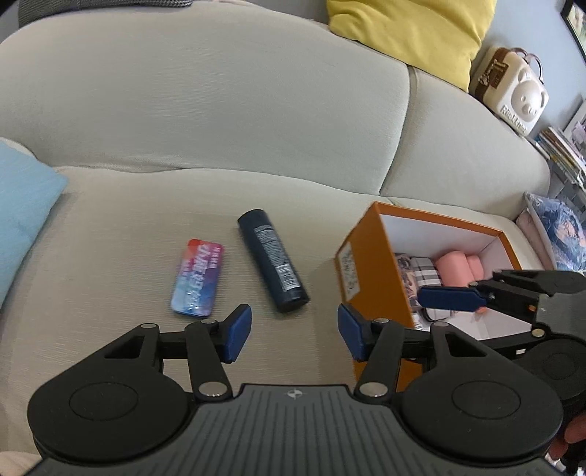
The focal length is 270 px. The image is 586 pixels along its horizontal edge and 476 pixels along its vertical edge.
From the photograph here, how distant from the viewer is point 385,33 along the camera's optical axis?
342 mm

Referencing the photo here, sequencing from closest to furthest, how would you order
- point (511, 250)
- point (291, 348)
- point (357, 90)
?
point (291, 348) < point (511, 250) < point (357, 90)

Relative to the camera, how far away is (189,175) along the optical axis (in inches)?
13.79

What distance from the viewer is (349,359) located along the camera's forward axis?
255 mm

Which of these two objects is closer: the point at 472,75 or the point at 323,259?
the point at 323,259

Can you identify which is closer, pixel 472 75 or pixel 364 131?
pixel 364 131

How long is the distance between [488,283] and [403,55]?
422mm

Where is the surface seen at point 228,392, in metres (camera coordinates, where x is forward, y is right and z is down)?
(0.059, -0.017, 0.037)

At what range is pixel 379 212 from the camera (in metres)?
0.24

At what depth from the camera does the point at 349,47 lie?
34.5cm

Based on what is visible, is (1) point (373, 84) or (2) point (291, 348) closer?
(2) point (291, 348)

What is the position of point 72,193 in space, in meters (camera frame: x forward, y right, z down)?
(0.264, -0.298, -0.066)

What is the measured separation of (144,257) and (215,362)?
22.5cm

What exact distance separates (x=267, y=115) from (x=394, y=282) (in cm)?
29.5

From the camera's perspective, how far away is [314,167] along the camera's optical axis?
1.414 ft

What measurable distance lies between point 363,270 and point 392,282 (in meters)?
0.05

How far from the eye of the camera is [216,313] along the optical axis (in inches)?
9.45

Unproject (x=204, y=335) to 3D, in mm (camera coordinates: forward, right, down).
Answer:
(87, -32, 32)

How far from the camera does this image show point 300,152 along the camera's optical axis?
0.41 m

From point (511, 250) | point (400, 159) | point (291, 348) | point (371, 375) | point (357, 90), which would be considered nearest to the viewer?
point (371, 375)

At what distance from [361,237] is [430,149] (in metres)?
0.34

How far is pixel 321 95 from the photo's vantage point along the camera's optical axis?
0.37m
